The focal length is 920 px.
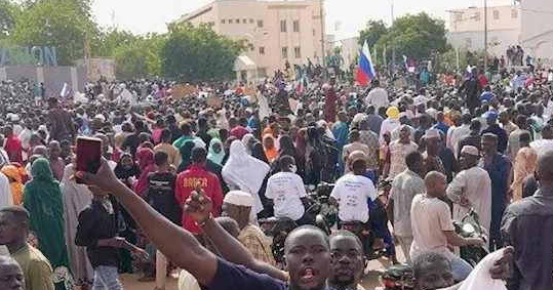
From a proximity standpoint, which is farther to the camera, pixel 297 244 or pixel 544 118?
pixel 544 118

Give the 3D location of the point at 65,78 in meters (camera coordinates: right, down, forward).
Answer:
(-13.50, -4.21, 61.44)

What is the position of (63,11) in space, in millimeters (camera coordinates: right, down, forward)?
(-17110, -10667, 77676)

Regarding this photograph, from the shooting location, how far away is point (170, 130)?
16663 millimetres

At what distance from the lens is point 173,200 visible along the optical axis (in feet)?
35.7

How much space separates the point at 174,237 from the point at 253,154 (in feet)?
34.8

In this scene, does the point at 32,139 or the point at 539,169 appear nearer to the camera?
the point at 539,169

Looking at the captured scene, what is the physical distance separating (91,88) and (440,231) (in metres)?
38.4

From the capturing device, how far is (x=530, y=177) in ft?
31.4

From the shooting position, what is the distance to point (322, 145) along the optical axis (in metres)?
14.2

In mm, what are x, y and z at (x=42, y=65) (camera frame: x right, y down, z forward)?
(-15225, -5155, 62813)

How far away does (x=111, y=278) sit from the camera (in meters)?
8.96

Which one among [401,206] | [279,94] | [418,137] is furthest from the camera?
[279,94]

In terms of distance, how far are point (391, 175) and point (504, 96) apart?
15.2 m

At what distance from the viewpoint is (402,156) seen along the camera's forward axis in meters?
12.3

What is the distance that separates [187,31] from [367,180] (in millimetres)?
55786

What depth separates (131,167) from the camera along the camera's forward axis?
39.2 feet

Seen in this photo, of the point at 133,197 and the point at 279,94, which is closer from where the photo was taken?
the point at 133,197

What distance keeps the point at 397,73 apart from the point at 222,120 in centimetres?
2552

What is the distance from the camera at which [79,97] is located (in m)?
34.5

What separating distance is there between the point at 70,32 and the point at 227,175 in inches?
2659

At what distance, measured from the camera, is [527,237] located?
5.88 metres

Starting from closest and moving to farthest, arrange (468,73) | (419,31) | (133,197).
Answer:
1. (133,197)
2. (468,73)
3. (419,31)
